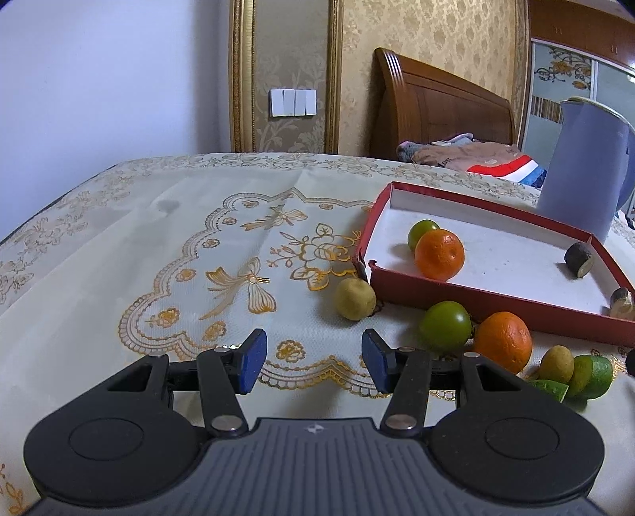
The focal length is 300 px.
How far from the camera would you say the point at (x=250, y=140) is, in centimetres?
82.0 centimetres.
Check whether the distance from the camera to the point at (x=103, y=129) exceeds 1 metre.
No.
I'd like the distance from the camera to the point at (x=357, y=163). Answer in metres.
0.547 metres.
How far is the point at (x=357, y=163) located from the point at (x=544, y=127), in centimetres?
339.6 centimetres.
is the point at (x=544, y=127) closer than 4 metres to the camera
Yes.
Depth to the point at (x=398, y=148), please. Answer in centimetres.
107.6 centimetres.
